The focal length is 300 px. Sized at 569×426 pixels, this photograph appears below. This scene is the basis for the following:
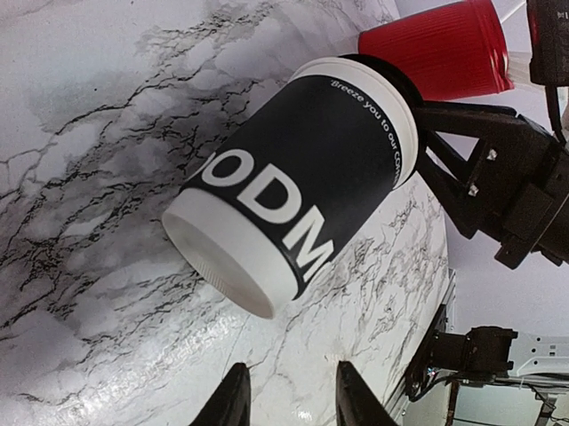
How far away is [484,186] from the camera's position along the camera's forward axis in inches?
5.02

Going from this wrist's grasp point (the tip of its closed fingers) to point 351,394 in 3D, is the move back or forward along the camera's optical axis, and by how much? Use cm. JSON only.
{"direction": "back", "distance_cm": 2.2}

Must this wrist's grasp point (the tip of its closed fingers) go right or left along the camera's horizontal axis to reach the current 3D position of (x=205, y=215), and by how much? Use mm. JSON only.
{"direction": "left", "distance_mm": 28}

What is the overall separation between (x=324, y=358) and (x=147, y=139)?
7.75 inches

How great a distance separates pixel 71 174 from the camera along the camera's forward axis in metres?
0.099

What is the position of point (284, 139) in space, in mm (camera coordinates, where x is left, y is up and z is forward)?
(2, 28, 105)

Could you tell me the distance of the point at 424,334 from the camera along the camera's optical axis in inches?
16.46

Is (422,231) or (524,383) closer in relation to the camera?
(422,231)

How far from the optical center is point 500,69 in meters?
0.212

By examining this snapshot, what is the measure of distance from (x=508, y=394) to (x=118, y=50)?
327.6 cm

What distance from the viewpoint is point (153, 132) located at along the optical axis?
0.127 meters

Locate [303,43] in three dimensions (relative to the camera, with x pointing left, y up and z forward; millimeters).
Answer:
(-11, 142, 216)

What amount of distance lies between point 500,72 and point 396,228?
0.669 ft

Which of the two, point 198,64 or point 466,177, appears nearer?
point 198,64

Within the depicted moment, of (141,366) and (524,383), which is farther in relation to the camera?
(524,383)

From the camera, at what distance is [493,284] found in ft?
1.775

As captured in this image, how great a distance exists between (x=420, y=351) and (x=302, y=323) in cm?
29.9

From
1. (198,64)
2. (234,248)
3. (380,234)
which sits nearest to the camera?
(234,248)

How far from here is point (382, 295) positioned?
0.296 meters

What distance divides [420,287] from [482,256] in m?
0.263

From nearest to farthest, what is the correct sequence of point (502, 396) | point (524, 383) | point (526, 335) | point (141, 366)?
point (141, 366) → point (526, 335) → point (524, 383) → point (502, 396)

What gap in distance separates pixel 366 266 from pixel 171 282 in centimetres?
18.8

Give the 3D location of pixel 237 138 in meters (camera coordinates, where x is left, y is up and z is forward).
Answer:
(0.020, 0.031, 0.111)

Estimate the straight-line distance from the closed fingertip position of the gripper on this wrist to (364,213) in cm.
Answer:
6.9

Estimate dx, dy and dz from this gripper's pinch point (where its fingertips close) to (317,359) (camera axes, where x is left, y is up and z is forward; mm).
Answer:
(-20, -55, 120)

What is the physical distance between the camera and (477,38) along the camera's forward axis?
204 mm

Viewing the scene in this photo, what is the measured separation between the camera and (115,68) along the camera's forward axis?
11.1 centimetres
